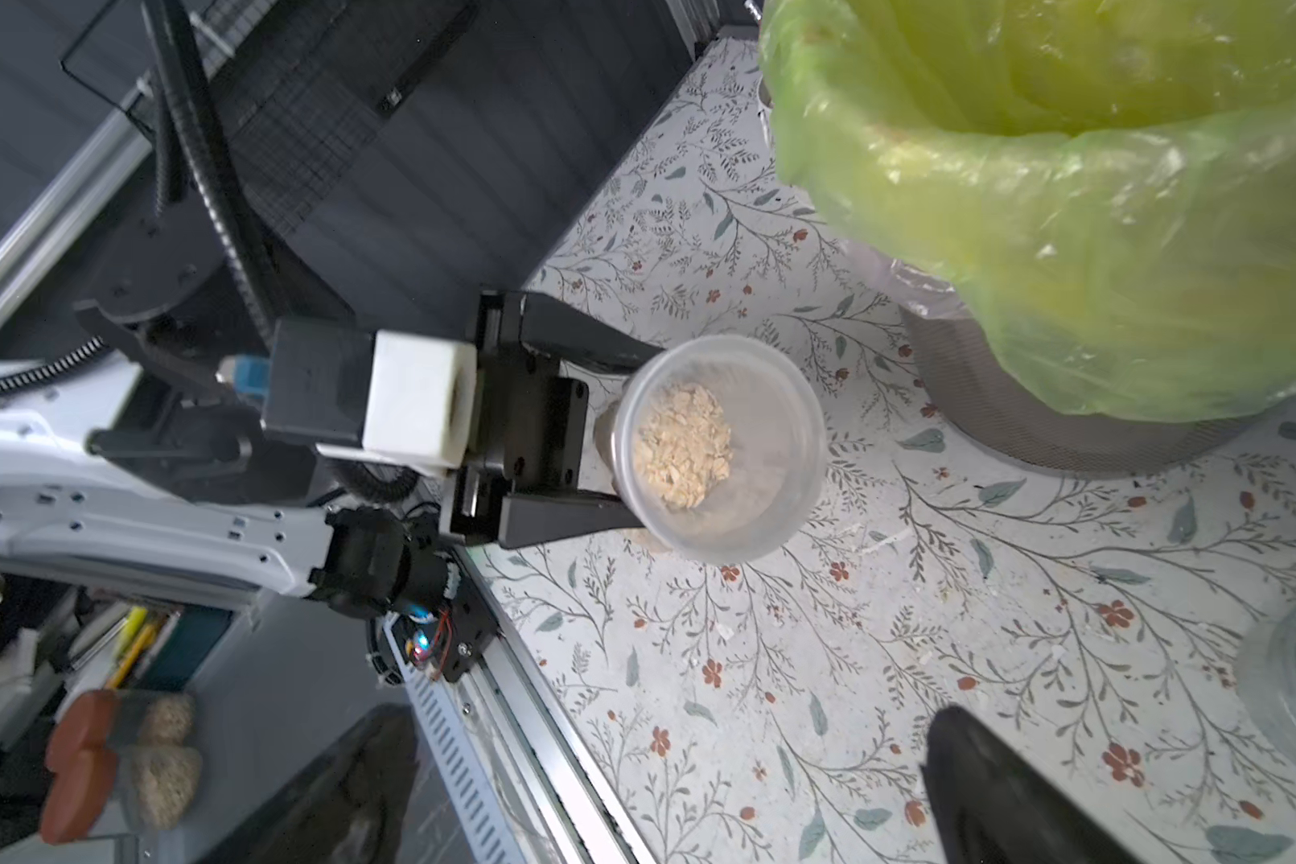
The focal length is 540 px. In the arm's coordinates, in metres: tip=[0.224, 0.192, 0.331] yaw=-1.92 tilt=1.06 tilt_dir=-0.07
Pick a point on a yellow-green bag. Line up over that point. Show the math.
Yellow-green bag: pixel (1162, 147)
Where the gripper would land: (897, 762)
Gap right in the picture ~ 0.118 m
Gap up in the picture ~ 0.122 m
Picture right, in the arm's axes = (cos(yaw), sin(yaw)) = (cos(-1.92), sin(-1.92)) = (-0.342, -0.940)
Picture up, in the arm's axes = (-sin(yaw), cos(yaw)) = (0.940, -0.342)
Move = gap right * picture right + gap up * picture up = 0.118 * (-0.342, -0.940) + 0.122 * (0.940, -0.342) = (0.074, -0.153) m
New position = tip + move = (0.224, 0.192) + (0.074, -0.153) = (0.298, 0.039) m
Length of the move = sqrt(0.074**2 + (-0.153)**2) = 0.170 m
Lined up to begin with (within 0.02 m)? 0.170 >= 0.02, so no
